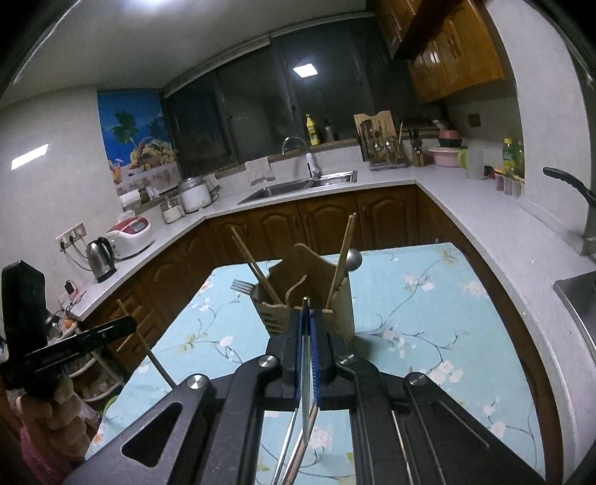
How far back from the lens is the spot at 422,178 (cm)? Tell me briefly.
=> The estimated depth of the spot at 422,178 from the camera is 107.8 cm.
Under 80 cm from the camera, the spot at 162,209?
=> No
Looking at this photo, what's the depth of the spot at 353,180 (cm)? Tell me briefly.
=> The camera is separated from the spot at 353,180 by 133.3 cm.
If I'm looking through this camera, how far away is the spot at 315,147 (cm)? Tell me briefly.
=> The distance from the camera to the spot at 315,147 is 164.4 cm.
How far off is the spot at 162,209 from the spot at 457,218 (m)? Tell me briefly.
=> Measured in 3D, the distance from the spot at 457,218 to the spot at 162,209 is 2.022 m.
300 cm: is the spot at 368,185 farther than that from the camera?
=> No
